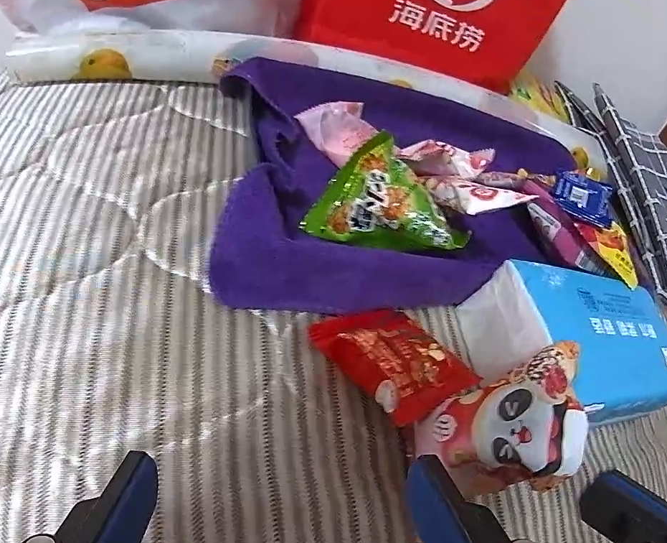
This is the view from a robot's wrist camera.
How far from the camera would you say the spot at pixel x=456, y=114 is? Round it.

Roughly 39 cm

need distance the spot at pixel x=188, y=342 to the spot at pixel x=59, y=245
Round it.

Roughly 9 cm

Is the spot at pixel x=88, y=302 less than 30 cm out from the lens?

Yep

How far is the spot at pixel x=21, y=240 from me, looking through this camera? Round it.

Roughly 20 cm

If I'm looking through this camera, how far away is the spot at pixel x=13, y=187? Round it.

Roughly 22 cm

